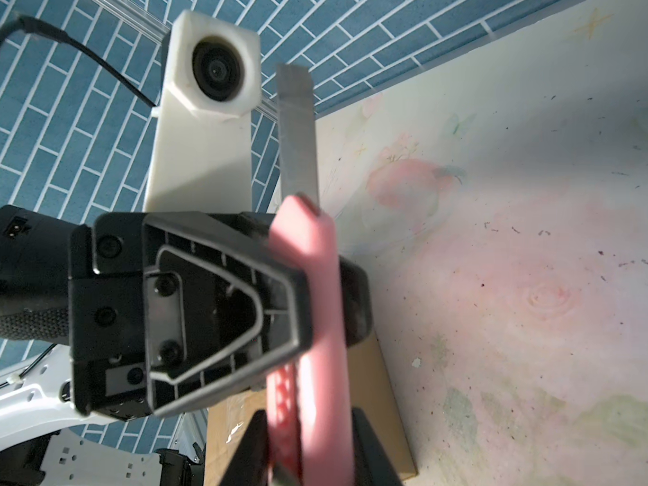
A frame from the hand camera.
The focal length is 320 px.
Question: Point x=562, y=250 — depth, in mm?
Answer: roughly 298 mm

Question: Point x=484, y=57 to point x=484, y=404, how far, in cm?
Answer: roughly 40.4 cm

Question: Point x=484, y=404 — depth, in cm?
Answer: roughly 30.0 cm

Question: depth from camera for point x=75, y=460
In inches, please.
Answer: roughly 14.4 in

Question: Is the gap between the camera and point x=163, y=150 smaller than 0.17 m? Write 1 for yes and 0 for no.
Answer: 1

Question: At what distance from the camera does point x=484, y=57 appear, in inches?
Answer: roughly 17.6 in

